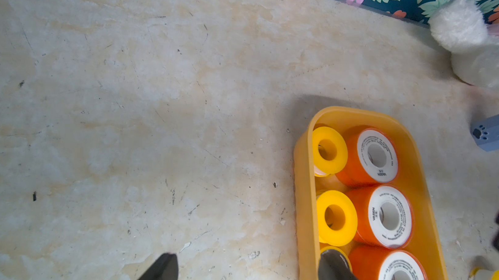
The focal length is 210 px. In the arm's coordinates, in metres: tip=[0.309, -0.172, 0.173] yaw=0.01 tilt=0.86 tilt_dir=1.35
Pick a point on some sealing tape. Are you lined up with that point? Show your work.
Sealing tape: at (388, 270)
Where the gripper would land, going straight down: (217, 241)
Error right in the picture ≈ 0.181 m
Error up in the picture ≈ -0.028 m
Picture right, in the arm's axes = (cos(yaw), sin(yaw)) = (cos(0.01), sin(0.01)) = (1.000, 0.010)
Picture up, in the arm's axes = (-sin(yaw), cos(yaw)) = (-0.010, 1.000)
Move = error right · picture right + error up · picture up = 0.181 · (1.000, 0.010) + (-0.028) · (-0.010, 1.000) = (0.181, -0.026) m
Goal = tip + move = (0.309, -0.172) + (0.181, -0.026) = (0.490, -0.198) m
Length of the move = √(0.181² + (-0.026)²) = 0.183 m
Lined up (within 0.02 m)? 0.183 ≥ 0.02, so no
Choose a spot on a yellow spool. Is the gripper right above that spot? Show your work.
Yellow spool: at (329, 146)
Where the gripper would land, going straight down: (217, 241)
Error right in the picture ≈ 0.136 m
Error up in the picture ≈ 0.108 m
Picture right, in the arm's axes = (cos(yaw), sin(yaw)) = (cos(0.01), sin(0.01)) = (1.000, 0.010)
Picture up, in the arm's axes = (-sin(yaw), cos(yaw)) = (-0.010, 1.000)
Move = error right · picture right + error up · picture up = 0.136 · (1.000, 0.010) + 0.108 · (-0.010, 1.000) = (0.135, 0.109) m
Goal = tip + move = (0.309, -0.172) + (0.135, 0.109) = (0.444, -0.063) m
Length of the move = √(0.135² + 0.109²) = 0.174 m
Lined up (within 0.02 m)? 0.174 ≥ 0.02, so no
